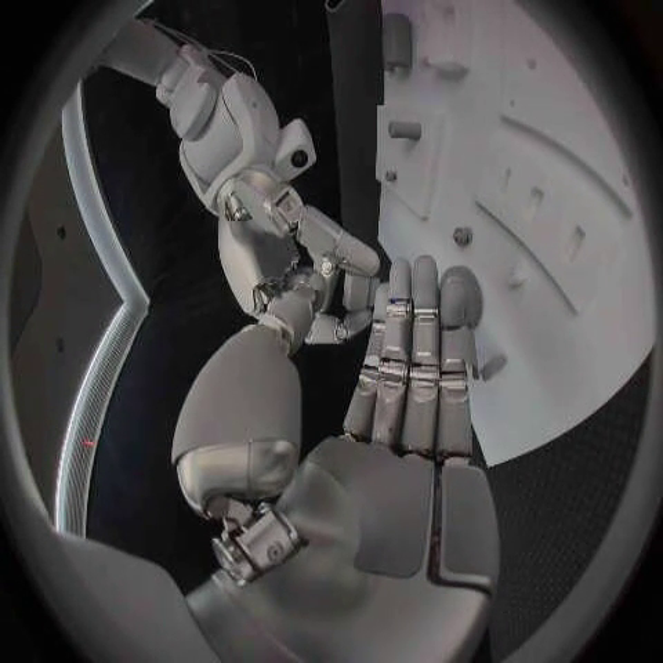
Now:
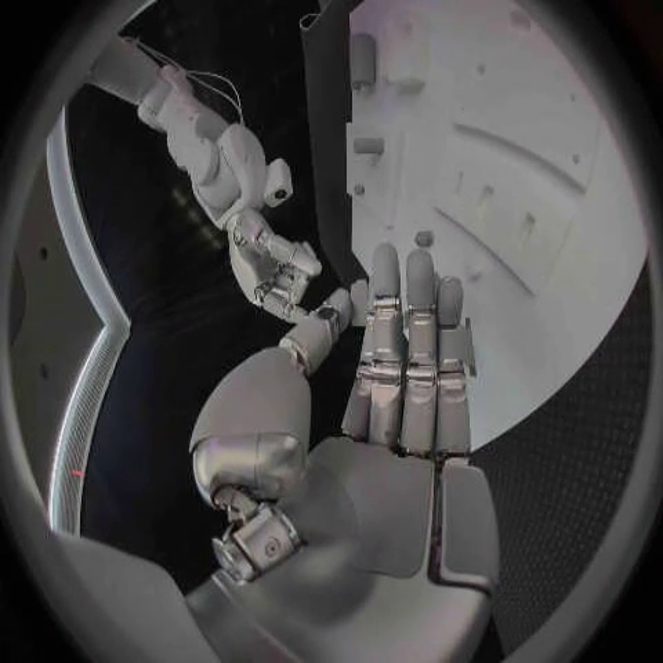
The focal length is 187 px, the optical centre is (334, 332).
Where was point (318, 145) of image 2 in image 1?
[345, 128]
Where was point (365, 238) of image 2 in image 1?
[395, 228]
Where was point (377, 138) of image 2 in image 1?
[414, 123]
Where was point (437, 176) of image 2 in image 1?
[480, 169]
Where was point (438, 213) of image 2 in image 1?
[479, 210]
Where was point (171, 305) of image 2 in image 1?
[193, 285]
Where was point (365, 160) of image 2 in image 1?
[398, 145]
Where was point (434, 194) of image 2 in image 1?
[476, 188]
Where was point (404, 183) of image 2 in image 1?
[442, 173]
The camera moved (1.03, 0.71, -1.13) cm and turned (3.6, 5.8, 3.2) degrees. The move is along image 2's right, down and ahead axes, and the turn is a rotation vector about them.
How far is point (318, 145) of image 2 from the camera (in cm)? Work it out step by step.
Same point in image 1: (345, 128)
Lens distortion: too large to triangulate
Depth ≈ 43.5 cm
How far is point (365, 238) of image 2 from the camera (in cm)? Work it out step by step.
Same point in image 1: (395, 228)
Lens distortion: too large to triangulate
Depth ≈ 33.1 cm
